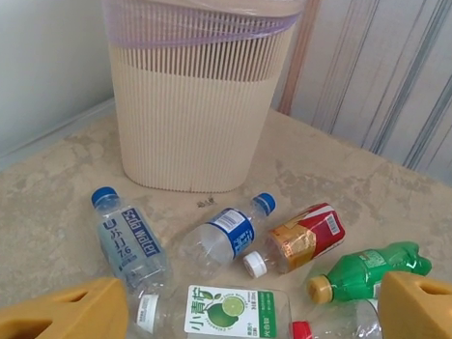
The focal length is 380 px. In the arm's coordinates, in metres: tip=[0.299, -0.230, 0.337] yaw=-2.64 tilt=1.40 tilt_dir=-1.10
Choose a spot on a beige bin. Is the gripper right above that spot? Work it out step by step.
Beige bin: pixel (197, 53)
Spot straight below the gripper: below the picture
Gap right in the picture ~ -0.046 m
Gap up in the picture ~ 0.350 m
Picture right, in the arm's axes = (cos(yaw), sin(yaw)) = (cos(-2.64), sin(-2.64)) = (-0.877, -0.481)
Picture up, in the arm's axes = (-sin(yaw), cos(yaw)) = (0.481, -0.877)
Move = gap right * picture right + gap up * picture up = -0.046 * (-0.877, -0.481) + 0.350 * (0.481, -0.877) = (0.209, -0.285) m
Target = tip + move = (0.299, -0.230) + (0.209, -0.285) = (0.508, -0.515) m
Length of the move = sqrt(0.209**2 + (-0.285)**2) = 0.353 m
Lined up (within 0.02 m)? 0.353 >= 0.02, so no
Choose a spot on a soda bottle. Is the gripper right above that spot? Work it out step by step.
Soda bottle: pixel (214, 242)
Spot straight below the gripper: below the picture
Gap right in the picture ~ -0.001 m
Gap up in the picture ~ 0.237 m
Picture right, in the arm's axes = (cos(yaw), sin(yaw)) = (cos(-2.64), sin(-2.64)) = (-0.877, -0.481)
Picture up, in the arm's axes = (-sin(yaw), cos(yaw)) = (0.481, -0.877)
Move = gap right * picture right + gap up * picture up = -0.001 * (-0.877, -0.481) + 0.237 * (0.481, -0.877) = (0.115, -0.207) m
Target = tip + move = (0.299, -0.230) + (0.115, -0.207) = (0.414, -0.437) m
Length of the move = sqrt(0.115**2 + (-0.207)**2) = 0.237 m
Lined up (within 0.02 m)? 0.237 >= 0.02, so no
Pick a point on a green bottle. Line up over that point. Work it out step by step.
Green bottle: pixel (356, 275)
Spot straight below the gripper: below the picture
Gap right in the picture ~ 0.166 m
Gap up in the picture ~ 0.213 m
Picture right, in the arm's axes = (cos(yaw), sin(yaw)) = (cos(-2.64), sin(-2.64)) = (-0.877, -0.481)
Picture up, in the arm's axes = (-sin(yaw), cos(yaw)) = (0.481, -0.877)
Move = gap right * picture right + gap up * picture up = 0.166 * (-0.877, -0.481) + 0.213 * (0.481, -0.877) = (-0.043, -0.267) m
Target = tip + move = (0.299, -0.230) + (-0.043, -0.267) = (0.256, -0.497) m
Length of the move = sqrt((-0.043)**2 + (-0.267)**2) = 0.270 m
Already lined up (within 0.02 m)? 0.270 >= 0.02, so no
